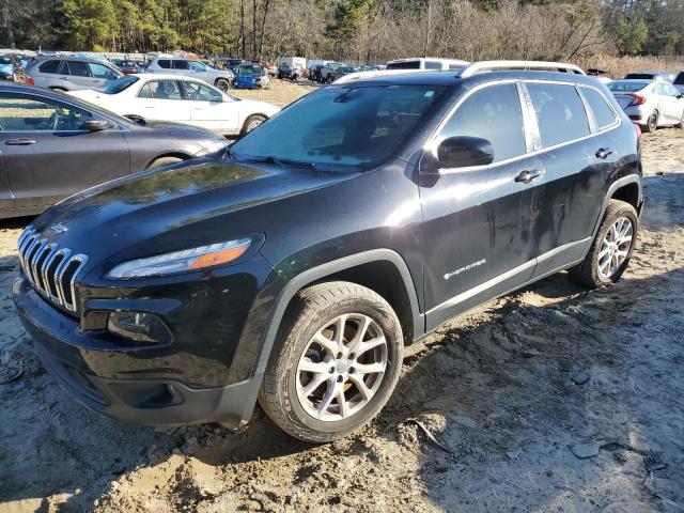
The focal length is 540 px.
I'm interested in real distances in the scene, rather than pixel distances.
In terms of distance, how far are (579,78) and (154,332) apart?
148 inches

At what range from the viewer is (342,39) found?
69.6 meters

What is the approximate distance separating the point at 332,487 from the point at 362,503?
0.16 metres

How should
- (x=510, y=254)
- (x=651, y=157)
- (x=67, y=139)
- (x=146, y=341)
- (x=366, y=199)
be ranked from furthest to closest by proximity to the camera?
1. (x=651, y=157)
2. (x=67, y=139)
3. (x=510, y=254)
4. (x=366, y=199)
5. (x=146, y=341)

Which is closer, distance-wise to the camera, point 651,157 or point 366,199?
point 366,199

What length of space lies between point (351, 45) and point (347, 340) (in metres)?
66.0

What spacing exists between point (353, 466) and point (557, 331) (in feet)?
6.57

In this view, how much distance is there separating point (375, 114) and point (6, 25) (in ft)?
235

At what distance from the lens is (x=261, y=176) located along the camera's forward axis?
2.87 meters

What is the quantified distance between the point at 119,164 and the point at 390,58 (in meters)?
51.5

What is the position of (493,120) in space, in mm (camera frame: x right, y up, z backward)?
(940, 847, -3359)

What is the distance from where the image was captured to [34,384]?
10.4 ft

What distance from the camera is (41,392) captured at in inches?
122

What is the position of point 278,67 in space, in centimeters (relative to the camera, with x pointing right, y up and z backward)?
(-609, 1807, -5178)

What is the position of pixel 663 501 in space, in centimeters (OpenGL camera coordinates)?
(136, -104, -228)

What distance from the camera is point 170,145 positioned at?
20.8 feet

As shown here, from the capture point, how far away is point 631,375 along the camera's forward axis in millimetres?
3234

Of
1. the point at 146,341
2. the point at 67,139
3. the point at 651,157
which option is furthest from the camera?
the point at 651,157

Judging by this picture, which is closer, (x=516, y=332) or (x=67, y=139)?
(x=516, y=332)

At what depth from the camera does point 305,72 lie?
51844 millimetres

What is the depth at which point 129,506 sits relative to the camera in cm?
230

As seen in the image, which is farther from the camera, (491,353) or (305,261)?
(491,353)

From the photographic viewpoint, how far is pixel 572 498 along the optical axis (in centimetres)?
231
